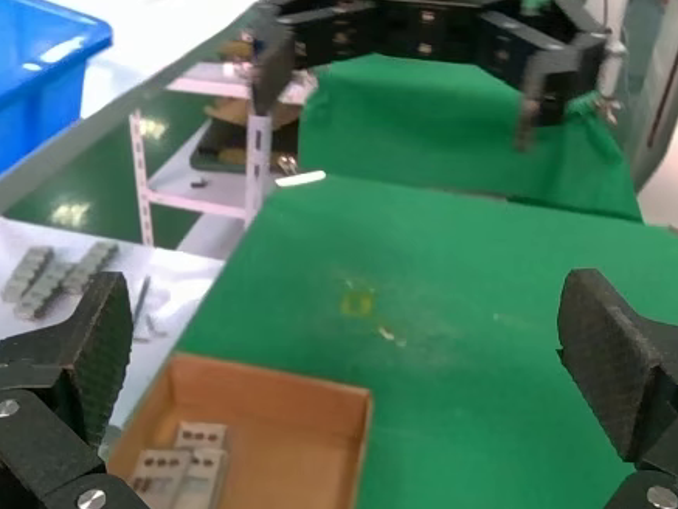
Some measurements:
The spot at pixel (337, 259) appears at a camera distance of 81.5 cm.
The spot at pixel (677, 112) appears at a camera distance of 182.5 cm.
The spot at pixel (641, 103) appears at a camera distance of 198.5 cm.
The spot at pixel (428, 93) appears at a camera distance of 136.9 cm.
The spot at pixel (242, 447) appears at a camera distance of 57.0 cm.
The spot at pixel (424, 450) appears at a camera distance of 59.0 cm.
